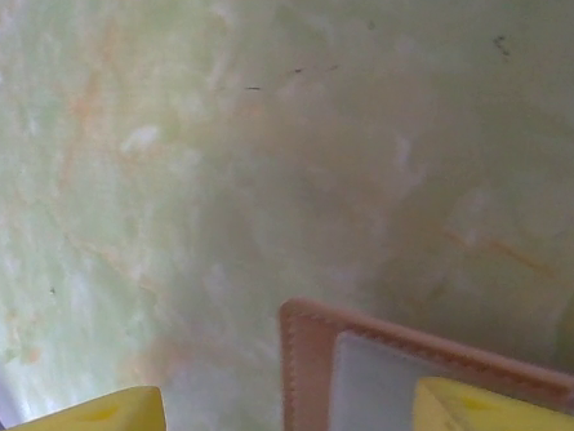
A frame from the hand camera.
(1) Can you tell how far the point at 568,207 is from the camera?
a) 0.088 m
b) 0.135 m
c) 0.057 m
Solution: a
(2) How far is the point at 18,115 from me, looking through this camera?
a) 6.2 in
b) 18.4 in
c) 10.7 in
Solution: c
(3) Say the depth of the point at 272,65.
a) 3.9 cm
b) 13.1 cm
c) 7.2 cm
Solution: b
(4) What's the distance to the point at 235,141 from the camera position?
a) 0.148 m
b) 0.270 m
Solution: a
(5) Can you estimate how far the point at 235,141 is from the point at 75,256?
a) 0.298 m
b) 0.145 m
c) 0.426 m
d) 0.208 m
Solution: b
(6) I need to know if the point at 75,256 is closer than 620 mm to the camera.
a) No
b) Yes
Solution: b
